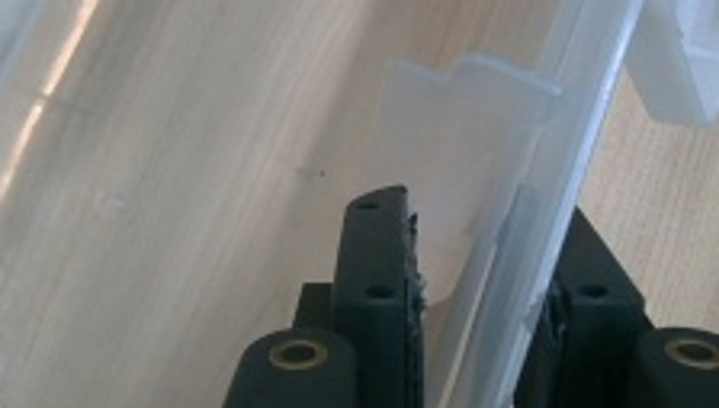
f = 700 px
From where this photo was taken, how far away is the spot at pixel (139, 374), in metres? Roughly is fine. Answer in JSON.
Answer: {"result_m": 0.16}
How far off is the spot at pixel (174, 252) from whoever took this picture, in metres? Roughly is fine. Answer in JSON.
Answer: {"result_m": 0.17}
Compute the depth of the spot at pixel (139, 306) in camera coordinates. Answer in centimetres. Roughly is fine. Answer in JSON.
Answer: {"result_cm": 17}
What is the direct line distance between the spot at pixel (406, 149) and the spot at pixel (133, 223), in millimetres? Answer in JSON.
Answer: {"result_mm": 102}
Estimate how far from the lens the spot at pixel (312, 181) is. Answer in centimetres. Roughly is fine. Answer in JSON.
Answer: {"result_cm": 17}
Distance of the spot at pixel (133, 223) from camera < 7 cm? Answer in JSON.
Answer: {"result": false}
